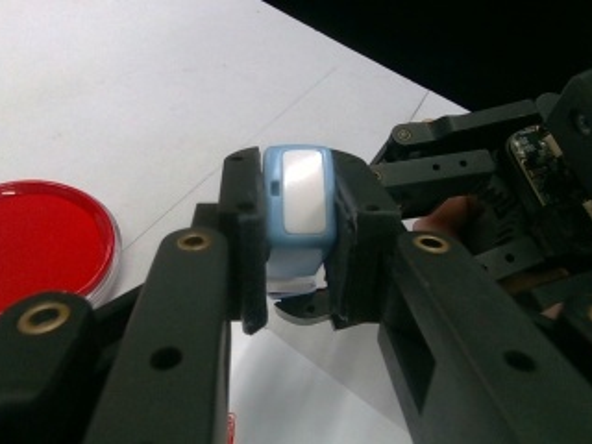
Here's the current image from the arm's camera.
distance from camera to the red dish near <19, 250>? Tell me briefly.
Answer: Close to 6.6 inches.
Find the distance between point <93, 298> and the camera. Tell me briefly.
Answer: Looks like 6.8 inches.
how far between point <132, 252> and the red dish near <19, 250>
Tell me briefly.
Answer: My estimate is 2.0 inches.
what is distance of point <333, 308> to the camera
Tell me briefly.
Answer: Roughly 3.9 inches.
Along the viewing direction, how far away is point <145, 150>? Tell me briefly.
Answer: 9.9 inches from the camera.
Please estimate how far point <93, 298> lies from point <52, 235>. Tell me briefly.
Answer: That's roughly 1.5 inches.
